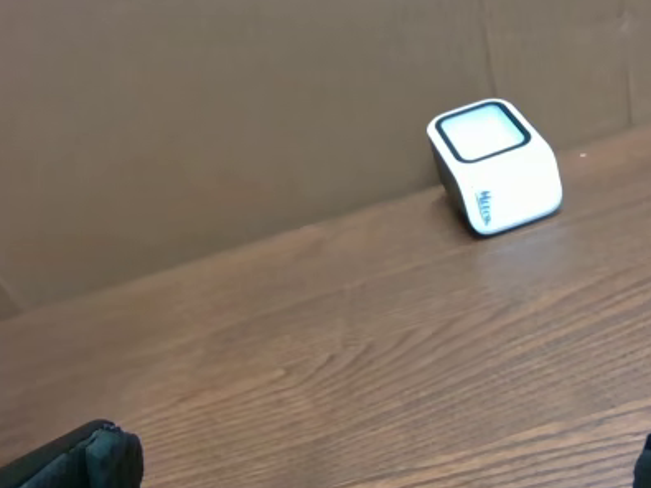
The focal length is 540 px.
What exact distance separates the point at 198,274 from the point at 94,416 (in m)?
0.207

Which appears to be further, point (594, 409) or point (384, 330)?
point (384, 330)

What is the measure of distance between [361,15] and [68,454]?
53.5 cm

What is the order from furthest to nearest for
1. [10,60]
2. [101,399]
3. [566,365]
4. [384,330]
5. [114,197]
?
1. [114,197]
2. [10,60]
3. [101,399]
4. [384,330]
5. [566,365]

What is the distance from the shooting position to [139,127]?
61.3 cm

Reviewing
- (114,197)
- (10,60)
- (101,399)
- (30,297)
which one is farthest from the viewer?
(30,297)

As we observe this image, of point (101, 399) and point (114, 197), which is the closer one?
point (101, 399)

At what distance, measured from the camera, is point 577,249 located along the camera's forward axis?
41.3cm

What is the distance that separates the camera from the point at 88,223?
0.673 m

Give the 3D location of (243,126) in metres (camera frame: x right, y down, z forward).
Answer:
(-0.089, -0.129, 0.606)

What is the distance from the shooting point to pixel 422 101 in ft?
1.904

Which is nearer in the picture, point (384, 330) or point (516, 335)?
point (516, 335)

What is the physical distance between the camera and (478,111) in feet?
1.687

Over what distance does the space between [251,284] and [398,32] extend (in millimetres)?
297

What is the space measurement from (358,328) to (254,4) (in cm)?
34.2

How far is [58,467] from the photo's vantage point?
8.0cm

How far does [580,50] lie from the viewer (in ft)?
1.793

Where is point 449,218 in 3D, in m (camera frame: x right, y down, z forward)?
(0.125, -0.026, 0.532)

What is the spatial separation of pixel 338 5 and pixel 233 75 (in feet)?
0.429

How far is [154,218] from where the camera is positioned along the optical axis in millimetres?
665

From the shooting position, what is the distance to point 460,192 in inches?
18.16

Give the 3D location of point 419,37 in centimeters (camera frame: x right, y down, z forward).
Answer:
(9.7, -21.2, 55.0)

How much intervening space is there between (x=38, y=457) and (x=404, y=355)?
12.40 inches
